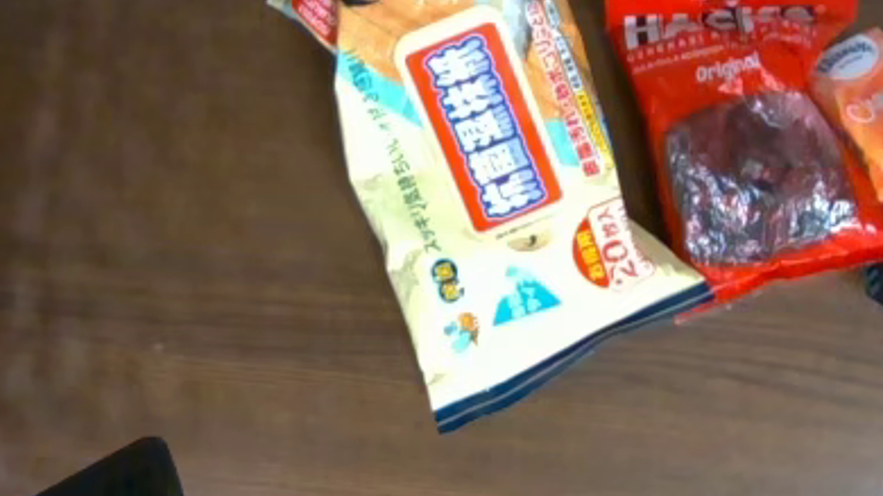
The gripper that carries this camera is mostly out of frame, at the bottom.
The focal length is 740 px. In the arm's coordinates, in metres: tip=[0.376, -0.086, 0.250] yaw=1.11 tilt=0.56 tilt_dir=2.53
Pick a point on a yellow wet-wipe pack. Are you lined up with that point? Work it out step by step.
Yellow wet-wipe pack: pixel (528, 270)
Where the gripper would land: (492, 338)
Error right in the image ≈ 0.016 m
Error up in the image ≈ 0.031 m
Image right, in the arm's axes = (cos(yaw), sin(yaw)) = (cos(1.11), sin(1.11)) = (0.445, 0.896)
Image up, in the arm's axes = (-sin(yaw), cos(yaw)) = (-0.896, 0.445)
Move = error right · image right + error up · image up = 0.016 · (0.445, 0.896) + 0.031 · (-0.896, 0.445) = (-0.021, 0.028) m
Goal = tip + move = (0.376, -0.086) + (-0.021, 0.028) = (0.355, -0.058) m
Length of the move = √((-0.021)² + 0.028²) = 0.035 m
Lined up (within 0.02 m)? 0.035 ≥ 0.02, so no
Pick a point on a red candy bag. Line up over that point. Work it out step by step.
Red candy bag: pixel (723, 32)
Where the gripper would land: (492, 338)
Error right in the image ≈ 0.101 m
Error up in the image ≈ 0.140 m
Image right, in the arm's axes = (cos(yaw), sin(yaw)) = (cos(1.11), sin(1.11)) = (0.445, 0.896)
Image up, in the arm's axes = (-sin(yaw), cos(yaw)) = (-0.896, 0.445)
Move = error right · image right + error up · image up = 0.101 · (0.445, 0.896) + 0.140 · (-0.896, 0.445) = (-0.080, 0.153) m
Goal = tip + move = (0.376, -0.086) + (-0.080, 0.153) = (0.296, 0.067) m
Length of the move = √((-0.080)² + 0.153²) = 0.173 m
Lined up to begin with (within 0.02 m)? 0.173 ≥ 0.02, so no
